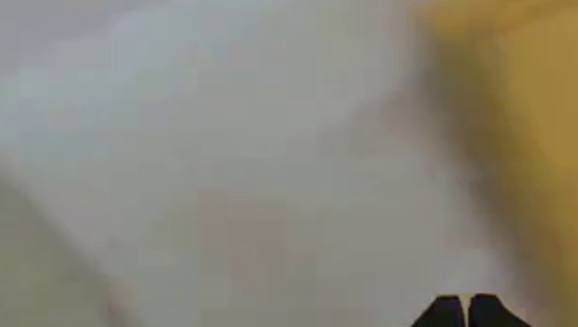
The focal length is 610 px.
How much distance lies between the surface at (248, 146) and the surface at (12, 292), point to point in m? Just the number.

0.053

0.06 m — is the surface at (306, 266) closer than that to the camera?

no

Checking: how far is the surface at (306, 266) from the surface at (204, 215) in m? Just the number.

0.024

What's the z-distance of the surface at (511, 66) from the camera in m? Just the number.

0.139

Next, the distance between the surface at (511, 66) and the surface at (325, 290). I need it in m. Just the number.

0.069

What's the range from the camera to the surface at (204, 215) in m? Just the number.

0.130

